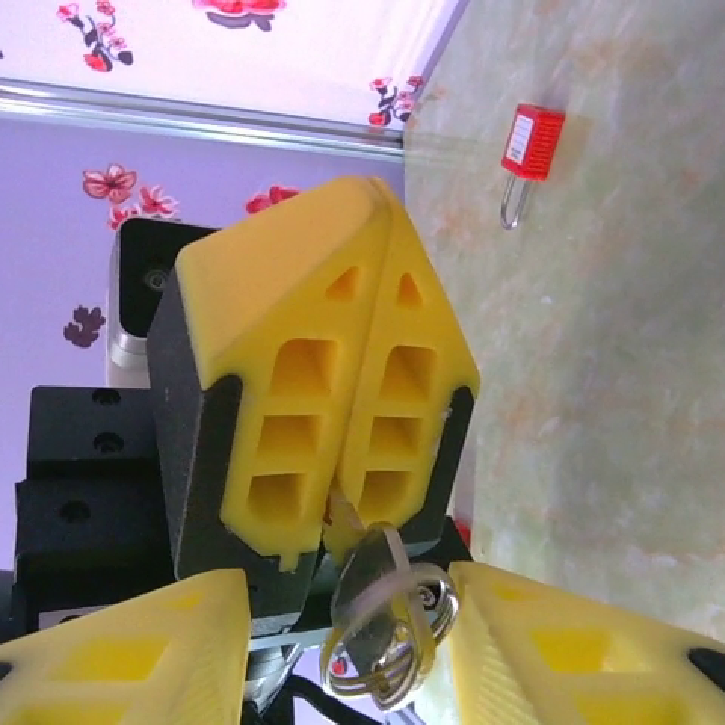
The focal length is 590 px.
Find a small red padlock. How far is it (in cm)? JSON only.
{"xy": [535, 132], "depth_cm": 40.2}
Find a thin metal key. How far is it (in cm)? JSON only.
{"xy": [384, 630], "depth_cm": 9.0}
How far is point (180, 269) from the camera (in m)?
0.10
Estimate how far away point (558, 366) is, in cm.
39.0
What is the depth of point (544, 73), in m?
0.43
